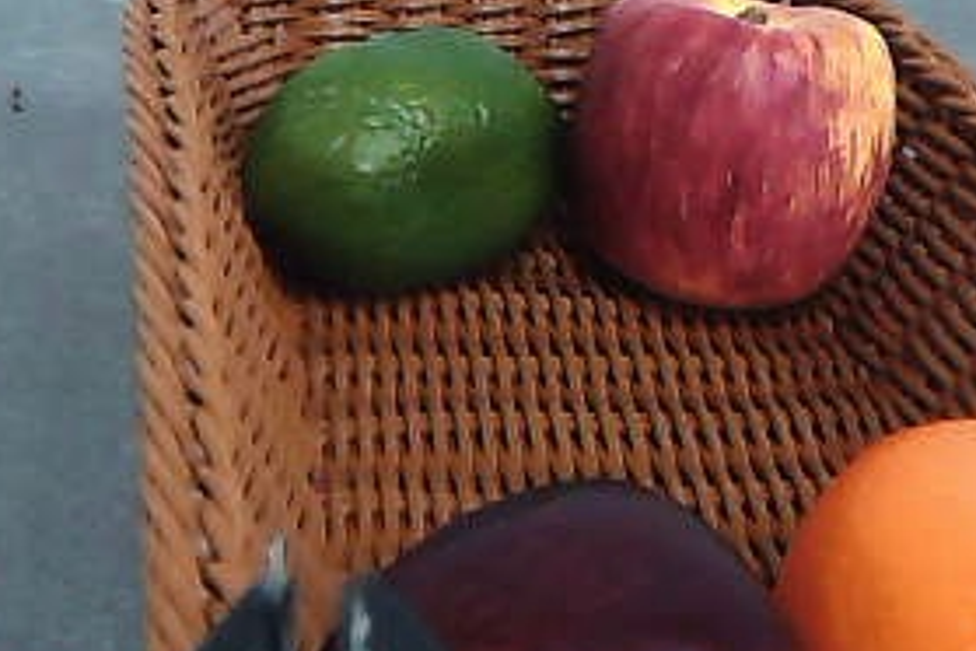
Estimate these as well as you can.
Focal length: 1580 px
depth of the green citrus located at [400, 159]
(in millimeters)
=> 339 millimeters
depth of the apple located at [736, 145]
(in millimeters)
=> 336 millimeters
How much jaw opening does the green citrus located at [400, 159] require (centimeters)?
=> 7.2 centimeters
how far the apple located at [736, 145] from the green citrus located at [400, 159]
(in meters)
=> 0.071 meters
